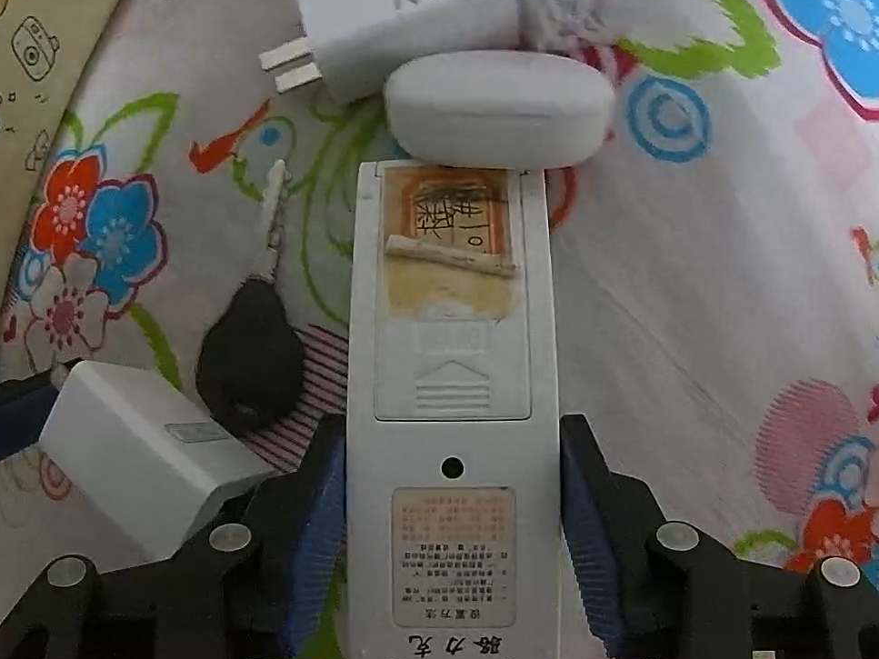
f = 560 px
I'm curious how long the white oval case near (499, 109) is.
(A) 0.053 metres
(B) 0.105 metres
(A) 0.053 metres
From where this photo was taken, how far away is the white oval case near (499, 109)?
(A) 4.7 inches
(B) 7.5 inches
(A) 4.7 inches
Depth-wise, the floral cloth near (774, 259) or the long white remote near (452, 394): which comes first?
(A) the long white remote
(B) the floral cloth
(A) the long white remote
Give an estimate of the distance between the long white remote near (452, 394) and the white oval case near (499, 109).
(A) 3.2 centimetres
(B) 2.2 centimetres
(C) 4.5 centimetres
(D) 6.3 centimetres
(D) 6.3 centimetres
